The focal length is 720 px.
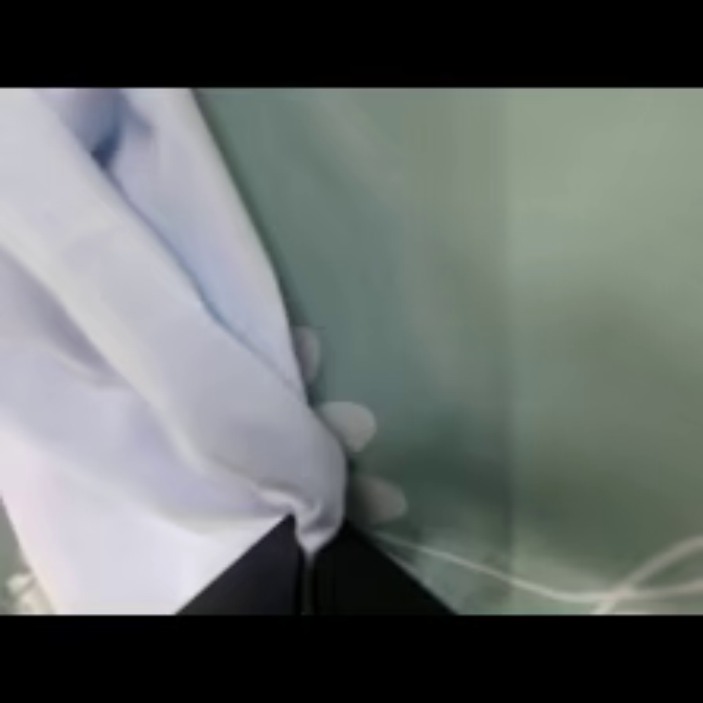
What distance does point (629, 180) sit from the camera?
3.98 inches

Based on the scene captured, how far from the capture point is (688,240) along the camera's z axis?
10.1 cm

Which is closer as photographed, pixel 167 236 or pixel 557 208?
pixel 557 208

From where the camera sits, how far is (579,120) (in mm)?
101

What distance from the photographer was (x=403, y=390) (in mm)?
145

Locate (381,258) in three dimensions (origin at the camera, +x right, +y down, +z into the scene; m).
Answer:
(0.014, -0.024, 0.132)

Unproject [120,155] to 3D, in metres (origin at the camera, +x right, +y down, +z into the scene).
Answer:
(-0.038, -0.049, 0.149)

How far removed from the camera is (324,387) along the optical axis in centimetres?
15.7

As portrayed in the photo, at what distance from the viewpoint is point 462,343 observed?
13.2cm

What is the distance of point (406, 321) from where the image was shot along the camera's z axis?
13.7cm

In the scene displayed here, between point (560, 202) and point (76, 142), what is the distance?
0.320 ft

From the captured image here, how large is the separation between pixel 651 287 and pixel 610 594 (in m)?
0.06

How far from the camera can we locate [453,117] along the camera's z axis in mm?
111

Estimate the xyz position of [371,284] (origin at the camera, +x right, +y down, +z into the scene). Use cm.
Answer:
(1.3, -2.0, 13.7)

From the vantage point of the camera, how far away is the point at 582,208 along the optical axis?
10.7cm

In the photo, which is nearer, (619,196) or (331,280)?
(619,196)

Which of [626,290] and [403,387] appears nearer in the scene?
[626,290]

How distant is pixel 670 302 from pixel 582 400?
0.92 inches

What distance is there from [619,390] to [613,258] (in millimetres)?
23

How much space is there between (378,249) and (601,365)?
0.143 ft

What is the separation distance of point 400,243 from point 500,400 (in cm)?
3.4
